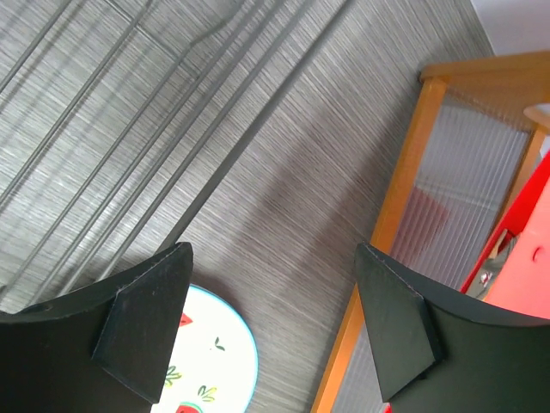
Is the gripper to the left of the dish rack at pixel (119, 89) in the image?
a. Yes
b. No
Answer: b
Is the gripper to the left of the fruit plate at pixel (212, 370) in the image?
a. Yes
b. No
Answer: b
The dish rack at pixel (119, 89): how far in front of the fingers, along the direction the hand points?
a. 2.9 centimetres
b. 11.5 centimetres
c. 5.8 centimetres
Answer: b
